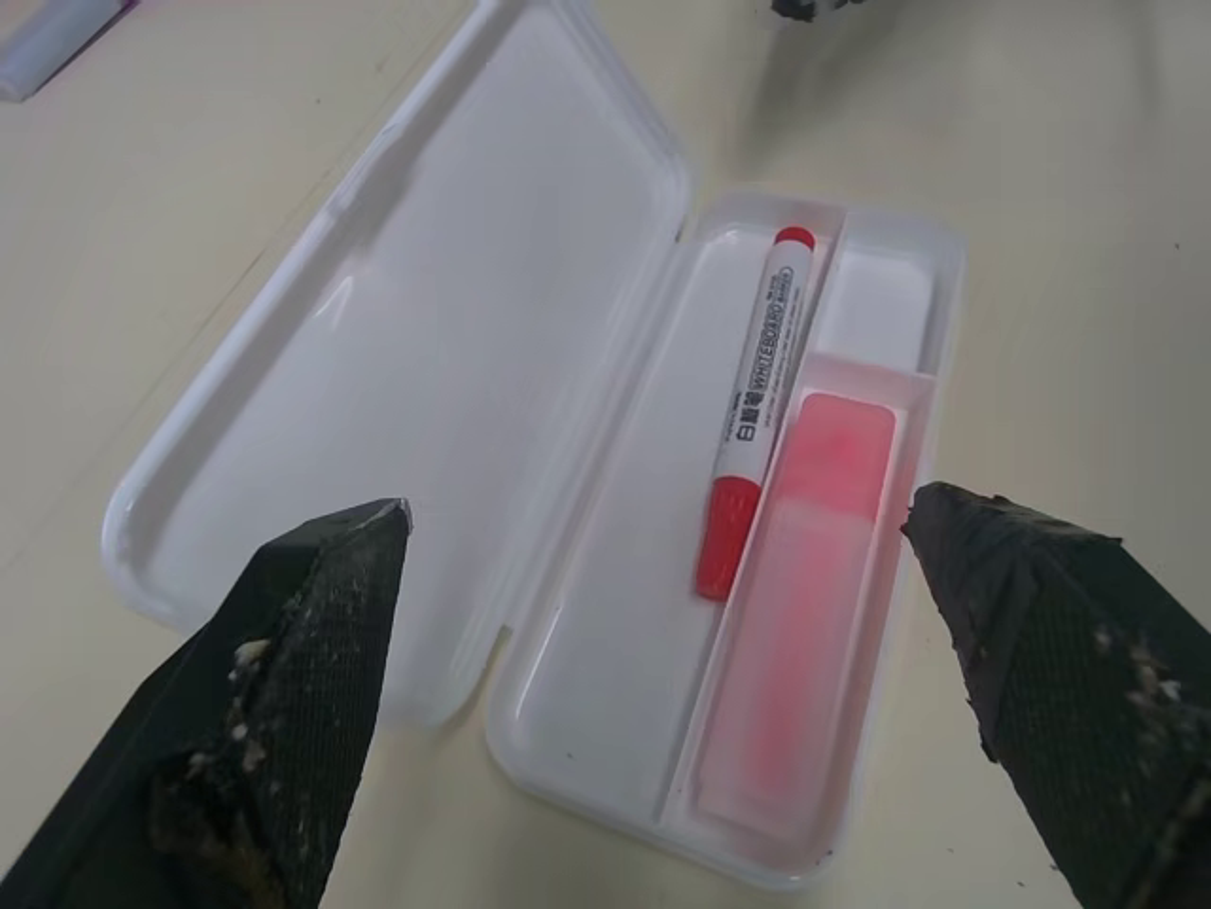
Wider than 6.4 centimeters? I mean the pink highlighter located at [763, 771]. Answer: No
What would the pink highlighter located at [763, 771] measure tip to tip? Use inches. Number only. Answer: 4.4
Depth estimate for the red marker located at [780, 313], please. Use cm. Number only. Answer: 22.4
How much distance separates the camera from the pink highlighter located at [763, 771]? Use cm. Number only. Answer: 17.3
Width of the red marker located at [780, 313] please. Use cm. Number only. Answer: 1.5
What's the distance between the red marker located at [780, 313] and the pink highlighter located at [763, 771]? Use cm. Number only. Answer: 12.9
